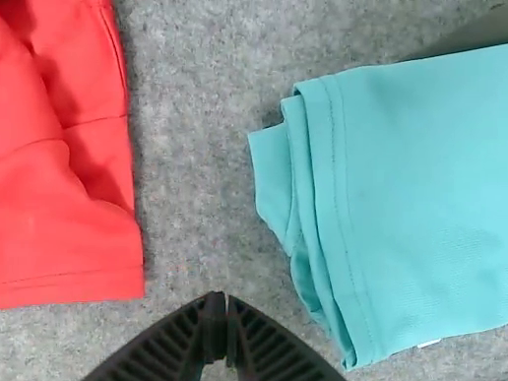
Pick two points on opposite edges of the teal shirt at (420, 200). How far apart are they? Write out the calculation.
Actual size ≈ 14.1 cm
Opposite edges: (398, 63), (442, 337)
Apparent size = √((442 - 398)² + (337 - 63)²) = 278 px
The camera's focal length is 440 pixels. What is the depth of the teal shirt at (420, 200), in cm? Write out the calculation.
Distance from the camera = focal length · actual size / apparent size = 440 · 14.1 / 278 = 22.3 cm
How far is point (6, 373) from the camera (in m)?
0.264
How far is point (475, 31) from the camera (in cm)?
21.4
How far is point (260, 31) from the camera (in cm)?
23.7
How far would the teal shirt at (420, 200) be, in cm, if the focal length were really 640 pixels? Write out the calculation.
Distance from the camera = focal length · actual size / apparent size = 640 · 14.1 / 278 = 32.5 cm
